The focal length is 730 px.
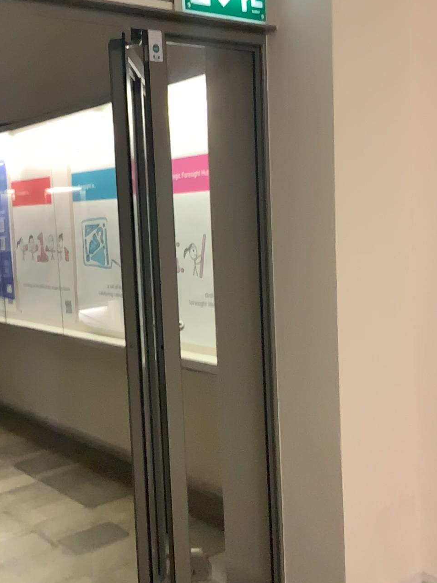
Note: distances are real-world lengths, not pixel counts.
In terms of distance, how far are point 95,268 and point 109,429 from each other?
3.57ft

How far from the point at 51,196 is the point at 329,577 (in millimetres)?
3097

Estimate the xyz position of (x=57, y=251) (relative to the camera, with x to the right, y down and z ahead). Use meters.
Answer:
(-1.07, -0.27, 4.82)

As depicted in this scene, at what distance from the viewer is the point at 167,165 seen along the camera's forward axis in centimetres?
263

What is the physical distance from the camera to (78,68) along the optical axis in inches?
178

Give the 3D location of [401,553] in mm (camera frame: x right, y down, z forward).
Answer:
(679, 975, 2800)

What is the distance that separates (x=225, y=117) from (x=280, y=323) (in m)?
0.79

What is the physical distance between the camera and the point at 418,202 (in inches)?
104

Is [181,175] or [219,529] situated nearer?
[219,529]

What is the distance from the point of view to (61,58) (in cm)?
469

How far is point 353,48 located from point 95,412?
3.16 meters

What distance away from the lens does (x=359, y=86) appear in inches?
99.1

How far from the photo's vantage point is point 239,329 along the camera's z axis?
2.88 m

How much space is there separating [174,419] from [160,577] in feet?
1.98

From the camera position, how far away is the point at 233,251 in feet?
9.31

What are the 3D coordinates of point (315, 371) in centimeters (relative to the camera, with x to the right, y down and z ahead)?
(33, 27, 256)

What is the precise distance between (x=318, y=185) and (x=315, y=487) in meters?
1.06

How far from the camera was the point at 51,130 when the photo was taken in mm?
4617

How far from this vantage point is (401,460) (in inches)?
109
